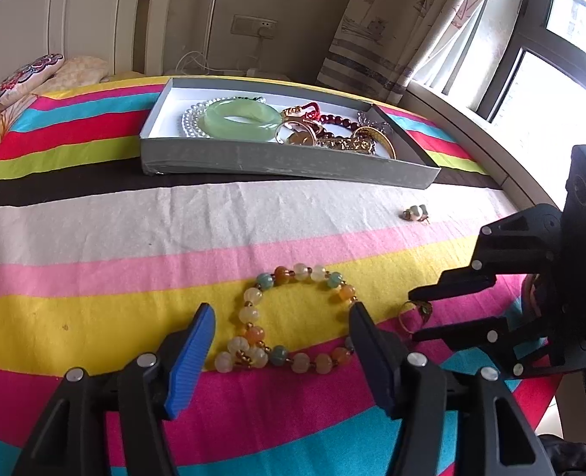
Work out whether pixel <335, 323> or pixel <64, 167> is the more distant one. I think pixel <64, 167>.
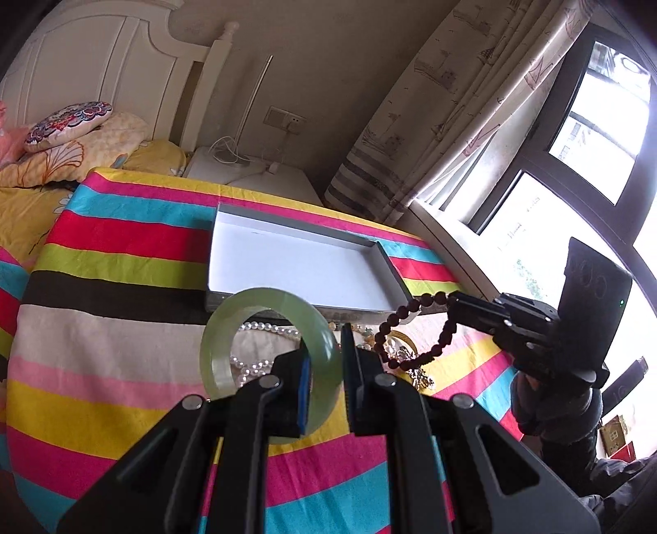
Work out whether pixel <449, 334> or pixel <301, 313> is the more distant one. I think pixel <449, 334>.
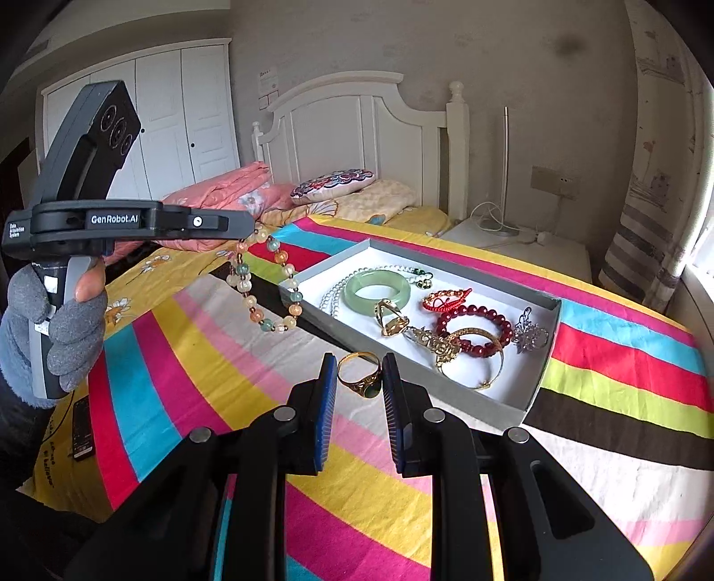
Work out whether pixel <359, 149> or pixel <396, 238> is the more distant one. I think pixel <359, 149>.
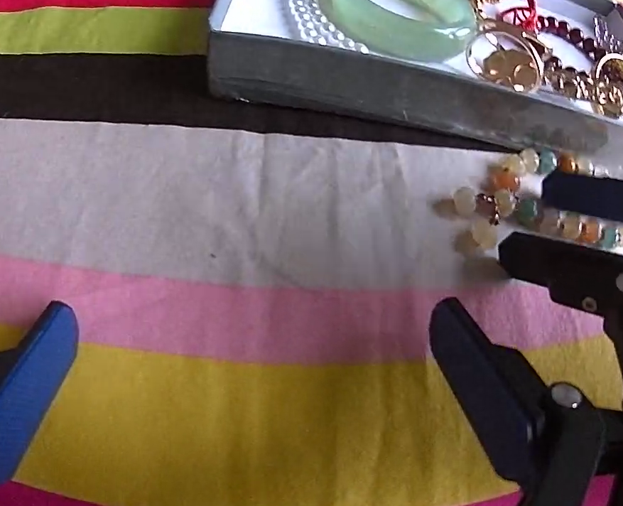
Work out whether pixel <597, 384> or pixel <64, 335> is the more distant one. I think pixel <597, 384>.
